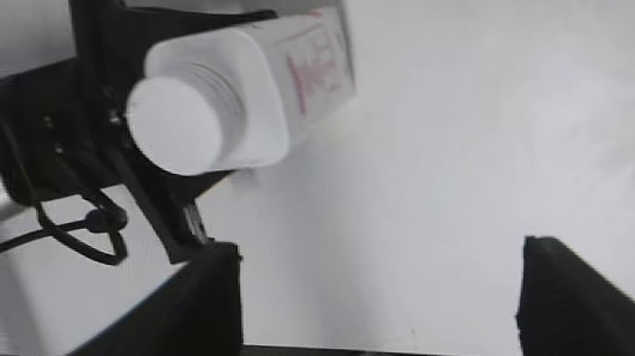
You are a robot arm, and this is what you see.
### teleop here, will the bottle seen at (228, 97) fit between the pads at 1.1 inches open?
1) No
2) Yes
1

